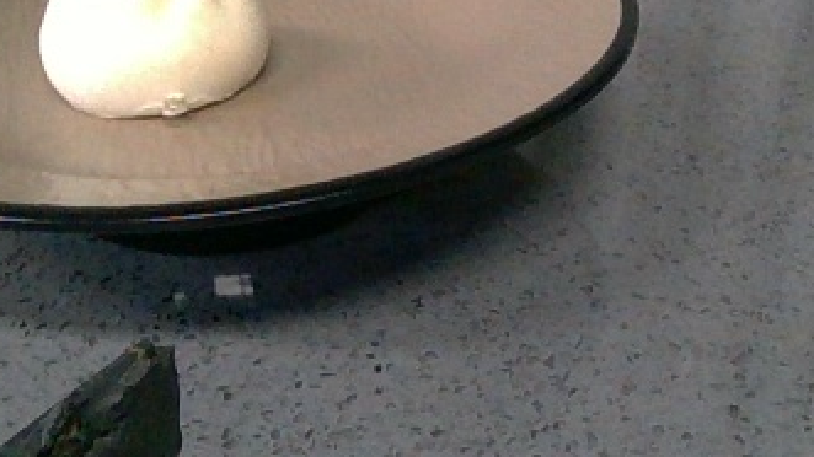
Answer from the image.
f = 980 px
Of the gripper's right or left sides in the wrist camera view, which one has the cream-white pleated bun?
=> Left
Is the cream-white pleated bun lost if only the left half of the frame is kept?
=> No
